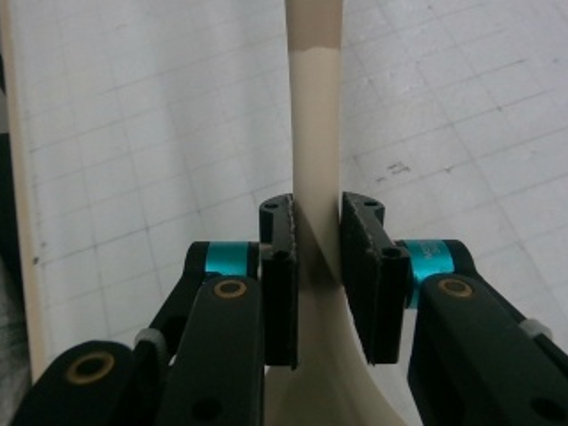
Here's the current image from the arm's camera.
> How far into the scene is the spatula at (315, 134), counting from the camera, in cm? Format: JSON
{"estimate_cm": 10}
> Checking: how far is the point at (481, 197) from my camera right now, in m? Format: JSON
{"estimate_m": 0.16}
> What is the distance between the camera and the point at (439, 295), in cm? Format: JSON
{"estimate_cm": 7}
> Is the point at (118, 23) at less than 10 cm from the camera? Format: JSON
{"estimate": false}
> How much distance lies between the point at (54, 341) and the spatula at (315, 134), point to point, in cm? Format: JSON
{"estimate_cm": 13}
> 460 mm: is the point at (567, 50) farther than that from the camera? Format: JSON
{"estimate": false}
